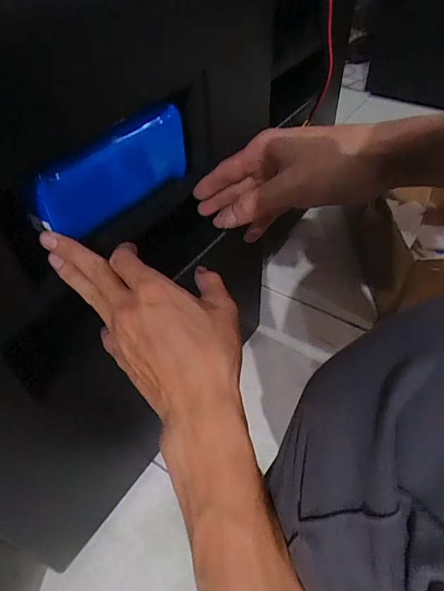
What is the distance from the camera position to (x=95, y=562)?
0.51m

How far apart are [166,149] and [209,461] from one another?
10.00 inches

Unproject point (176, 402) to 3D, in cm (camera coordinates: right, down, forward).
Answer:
(-2.6, 6.2, 23.5)

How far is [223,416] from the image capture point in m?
0.23

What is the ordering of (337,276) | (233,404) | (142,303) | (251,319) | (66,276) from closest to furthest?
(233,404)
(142,303)
(66,276)
(251,319)
(337,276)

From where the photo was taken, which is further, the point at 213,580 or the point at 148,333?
the point at 148,333

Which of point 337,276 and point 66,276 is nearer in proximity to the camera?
point 66,276

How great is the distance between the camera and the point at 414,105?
141.1 cm

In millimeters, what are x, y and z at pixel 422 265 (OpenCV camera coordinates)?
(307, -46, 620)

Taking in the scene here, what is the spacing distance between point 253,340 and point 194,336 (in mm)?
490

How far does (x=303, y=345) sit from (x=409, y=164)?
0.48 metres

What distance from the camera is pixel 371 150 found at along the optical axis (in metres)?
0.26

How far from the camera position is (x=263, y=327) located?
29.70 inches

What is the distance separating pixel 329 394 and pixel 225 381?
0.08 metres

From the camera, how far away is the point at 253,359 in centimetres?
71.3

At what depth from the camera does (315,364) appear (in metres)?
0.70

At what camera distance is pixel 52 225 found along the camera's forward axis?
0.955ft

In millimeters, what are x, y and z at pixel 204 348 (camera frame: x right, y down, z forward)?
(-11, 33, 248)

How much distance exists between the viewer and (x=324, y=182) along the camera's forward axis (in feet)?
0.88

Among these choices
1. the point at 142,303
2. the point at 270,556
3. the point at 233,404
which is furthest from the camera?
the point at 142,303

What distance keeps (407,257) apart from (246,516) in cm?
52.9

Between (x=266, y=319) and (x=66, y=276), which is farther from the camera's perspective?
(x=266, y=319)

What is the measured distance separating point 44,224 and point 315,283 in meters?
0.62
